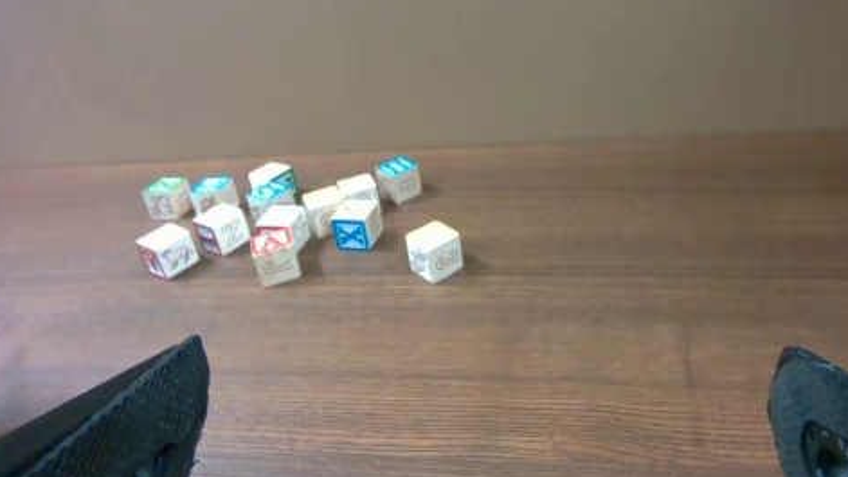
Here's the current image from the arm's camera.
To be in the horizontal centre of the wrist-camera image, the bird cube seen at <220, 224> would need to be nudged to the right.
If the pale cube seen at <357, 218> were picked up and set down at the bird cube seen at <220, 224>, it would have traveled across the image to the left.
